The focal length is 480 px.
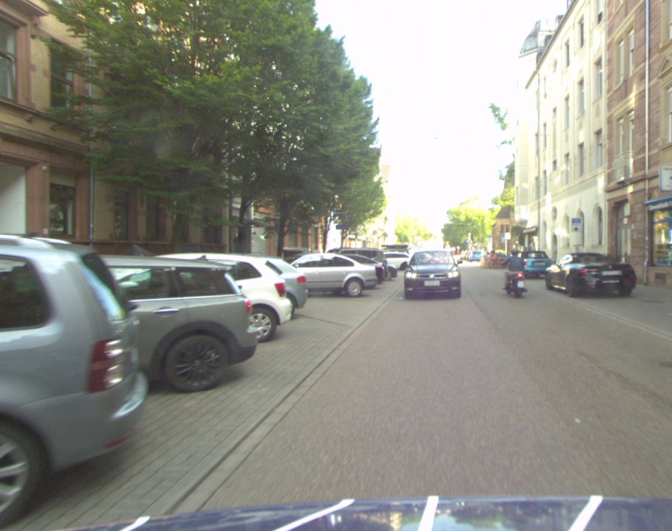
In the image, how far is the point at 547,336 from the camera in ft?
27.1

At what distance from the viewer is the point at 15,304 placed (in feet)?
10.5

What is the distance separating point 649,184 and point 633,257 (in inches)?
120

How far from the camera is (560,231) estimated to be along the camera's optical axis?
2912 cm

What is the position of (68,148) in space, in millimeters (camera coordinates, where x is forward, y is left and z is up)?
(17588, 8206, 3770)

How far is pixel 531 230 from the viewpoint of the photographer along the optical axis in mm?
39267

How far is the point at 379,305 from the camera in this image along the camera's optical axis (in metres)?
14.9

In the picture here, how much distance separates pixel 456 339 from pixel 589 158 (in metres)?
19.7

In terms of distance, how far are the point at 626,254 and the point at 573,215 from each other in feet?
27.3

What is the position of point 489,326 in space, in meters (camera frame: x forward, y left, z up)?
(9.71, -3.32, -1.29)

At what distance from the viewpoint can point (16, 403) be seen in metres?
3.09

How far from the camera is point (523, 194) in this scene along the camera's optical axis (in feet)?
132

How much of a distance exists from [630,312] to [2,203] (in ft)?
58.7

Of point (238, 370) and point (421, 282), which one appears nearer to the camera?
point (238, 370)

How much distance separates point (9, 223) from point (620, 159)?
21223mm

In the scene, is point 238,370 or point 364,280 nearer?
point 238,370

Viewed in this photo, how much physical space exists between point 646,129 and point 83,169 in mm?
20124

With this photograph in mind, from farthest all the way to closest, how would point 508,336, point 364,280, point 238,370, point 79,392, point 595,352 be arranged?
point 364,280, point 508,336, point 595,352, point 238,370, point 79,392

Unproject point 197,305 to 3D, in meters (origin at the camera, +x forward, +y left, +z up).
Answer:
(5.71, 1.40, -0.43)

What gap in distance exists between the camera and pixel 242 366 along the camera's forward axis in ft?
19.1

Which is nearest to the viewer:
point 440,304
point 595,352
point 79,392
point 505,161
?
point 79,392

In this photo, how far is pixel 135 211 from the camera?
20.8 m
